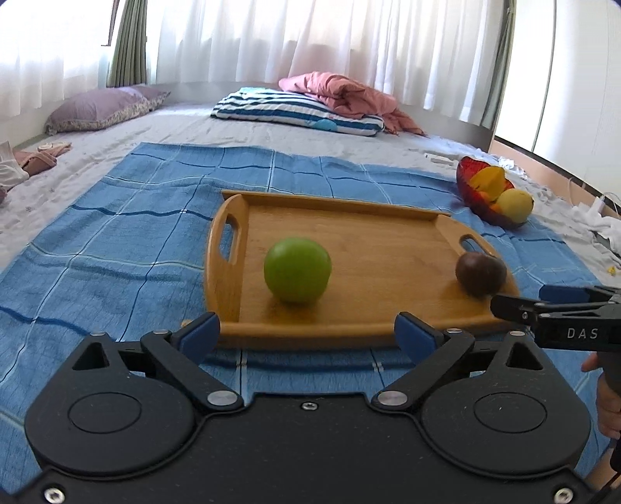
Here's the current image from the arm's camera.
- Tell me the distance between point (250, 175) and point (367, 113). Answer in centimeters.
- 80.3 centimeters
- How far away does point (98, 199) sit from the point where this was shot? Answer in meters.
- 0.362 meters
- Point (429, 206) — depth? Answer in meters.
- 0.535 meters
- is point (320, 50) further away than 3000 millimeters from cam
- no
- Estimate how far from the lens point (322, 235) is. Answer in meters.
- 0.368 meters
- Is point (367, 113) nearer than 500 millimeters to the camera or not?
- no
